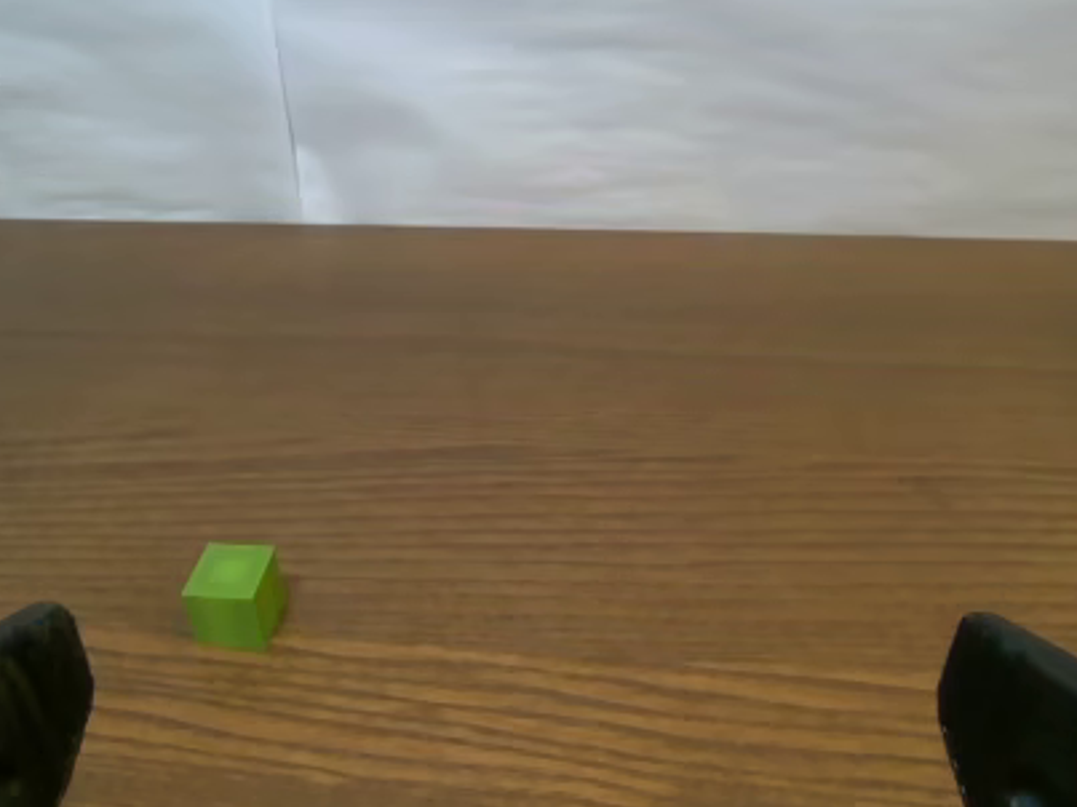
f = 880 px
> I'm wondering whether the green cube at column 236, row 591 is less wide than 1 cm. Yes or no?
No.
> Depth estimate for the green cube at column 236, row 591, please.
12 in.
